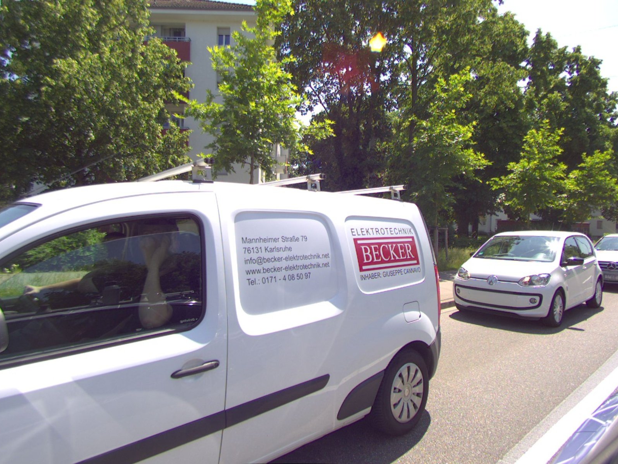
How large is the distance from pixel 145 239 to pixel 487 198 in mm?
26097

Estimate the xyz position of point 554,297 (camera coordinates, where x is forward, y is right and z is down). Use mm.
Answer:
(5985, 3698, 952)

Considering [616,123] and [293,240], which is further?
[616,123]

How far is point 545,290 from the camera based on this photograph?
595 centimetres

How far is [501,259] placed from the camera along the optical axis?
6.85m

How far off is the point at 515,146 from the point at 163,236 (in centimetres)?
2628

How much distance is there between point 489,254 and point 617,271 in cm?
536

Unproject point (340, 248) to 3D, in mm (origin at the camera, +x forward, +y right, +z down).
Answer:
(2558, 209, 104)

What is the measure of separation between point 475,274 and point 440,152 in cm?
677

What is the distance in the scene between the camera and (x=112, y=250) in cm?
159

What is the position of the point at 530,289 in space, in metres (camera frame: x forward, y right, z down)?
(6.08, 3.40, 0.85)

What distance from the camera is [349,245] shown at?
2.58m

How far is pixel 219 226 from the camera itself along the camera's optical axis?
1.98 m

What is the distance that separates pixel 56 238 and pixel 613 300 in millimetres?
10234

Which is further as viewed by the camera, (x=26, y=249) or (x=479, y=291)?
(x=479, y=291)

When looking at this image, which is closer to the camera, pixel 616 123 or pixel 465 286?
pixel 465 286

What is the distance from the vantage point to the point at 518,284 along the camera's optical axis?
20.3 feet

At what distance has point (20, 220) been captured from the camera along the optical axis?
1.42 metres

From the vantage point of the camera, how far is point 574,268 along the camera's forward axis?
21.9 feet

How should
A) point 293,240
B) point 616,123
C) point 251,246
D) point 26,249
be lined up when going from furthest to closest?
1. point 616,123
2. point 293,240
3. point 251,246
4. point 26,249

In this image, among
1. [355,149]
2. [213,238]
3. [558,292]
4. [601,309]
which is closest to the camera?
[213,238]

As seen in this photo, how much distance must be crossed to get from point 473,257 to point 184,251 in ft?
21.2

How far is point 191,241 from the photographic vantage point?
1998mm
